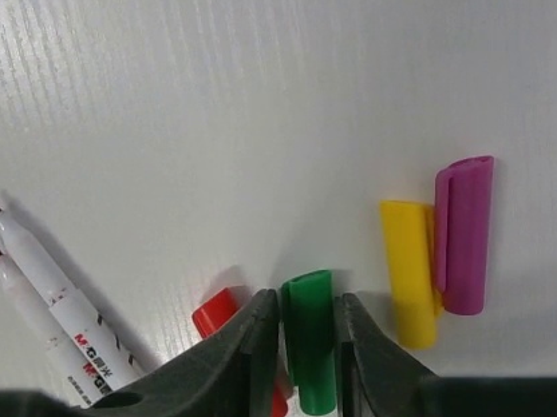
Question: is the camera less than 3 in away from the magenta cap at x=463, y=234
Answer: no

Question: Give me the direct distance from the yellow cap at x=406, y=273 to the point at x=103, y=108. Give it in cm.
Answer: 9.2 cm

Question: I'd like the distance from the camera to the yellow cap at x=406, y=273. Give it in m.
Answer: 0.136 m

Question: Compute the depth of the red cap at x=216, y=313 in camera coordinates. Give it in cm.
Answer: 14.6 cm

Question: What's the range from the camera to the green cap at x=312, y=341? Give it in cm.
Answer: 14.2 cm

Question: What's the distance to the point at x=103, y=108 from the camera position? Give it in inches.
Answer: 5.8 in

